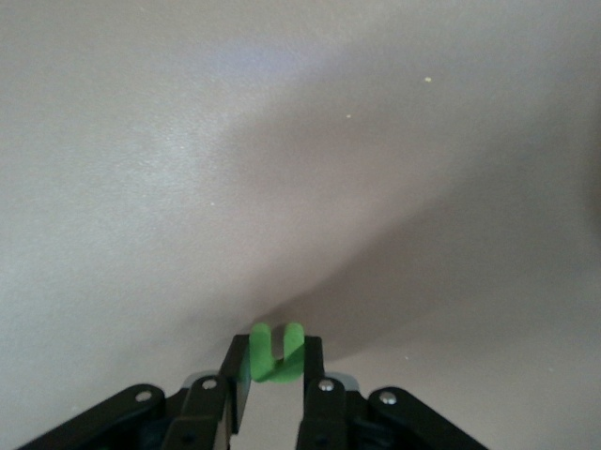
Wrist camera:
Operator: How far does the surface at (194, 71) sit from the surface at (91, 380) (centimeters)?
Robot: 15.3 cm
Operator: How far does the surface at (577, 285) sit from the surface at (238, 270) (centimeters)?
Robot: 15.1 cm
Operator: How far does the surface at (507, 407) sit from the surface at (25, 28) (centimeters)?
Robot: 26.8 cm
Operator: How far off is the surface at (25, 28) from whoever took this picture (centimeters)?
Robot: 14.1 cm
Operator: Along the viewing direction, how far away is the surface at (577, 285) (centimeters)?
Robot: 16.0 cm
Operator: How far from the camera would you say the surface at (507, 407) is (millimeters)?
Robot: 175 mm
